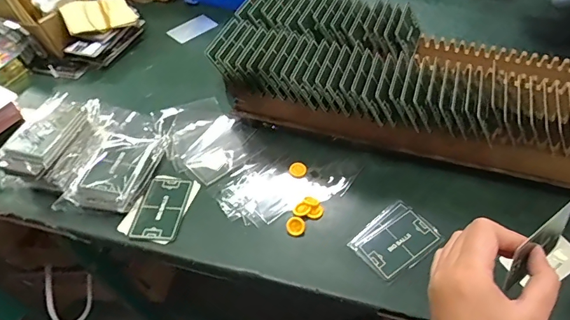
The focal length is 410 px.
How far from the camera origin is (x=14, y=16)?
2.239 ft

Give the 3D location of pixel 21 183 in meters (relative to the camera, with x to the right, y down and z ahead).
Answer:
(-0.301, 0.028, 0.530)

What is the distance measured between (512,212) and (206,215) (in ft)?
1.19

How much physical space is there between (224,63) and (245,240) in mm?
208

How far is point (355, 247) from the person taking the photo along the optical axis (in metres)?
0.45

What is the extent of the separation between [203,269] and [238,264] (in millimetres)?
40

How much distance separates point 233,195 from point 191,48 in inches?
12.16

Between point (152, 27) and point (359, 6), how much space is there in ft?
1.20

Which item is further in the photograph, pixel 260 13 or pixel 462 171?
pixel 260 13

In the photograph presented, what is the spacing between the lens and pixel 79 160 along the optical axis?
536mm

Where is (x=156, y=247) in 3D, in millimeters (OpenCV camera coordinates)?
(-138, 97, 478)

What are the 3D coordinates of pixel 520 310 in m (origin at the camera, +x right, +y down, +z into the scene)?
(0.152, 0.098, 0.247)

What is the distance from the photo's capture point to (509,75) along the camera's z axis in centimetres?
48.8

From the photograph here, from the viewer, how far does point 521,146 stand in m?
0.43

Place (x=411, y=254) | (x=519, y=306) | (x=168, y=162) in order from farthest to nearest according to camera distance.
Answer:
1. (x=168, y=162)
2. (x=411, y=254)
3. (x=519, y=306)

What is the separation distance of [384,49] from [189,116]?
0.28 metres

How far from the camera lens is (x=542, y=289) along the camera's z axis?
253 millimetres

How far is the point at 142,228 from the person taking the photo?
0.49 m

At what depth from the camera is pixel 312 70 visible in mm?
485

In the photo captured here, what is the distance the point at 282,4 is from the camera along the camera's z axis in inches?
22.67

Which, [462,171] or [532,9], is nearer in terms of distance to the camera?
[462,171]

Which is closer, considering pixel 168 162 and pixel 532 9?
pixel 168 162

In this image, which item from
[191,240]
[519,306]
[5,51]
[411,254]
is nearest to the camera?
[519,306]
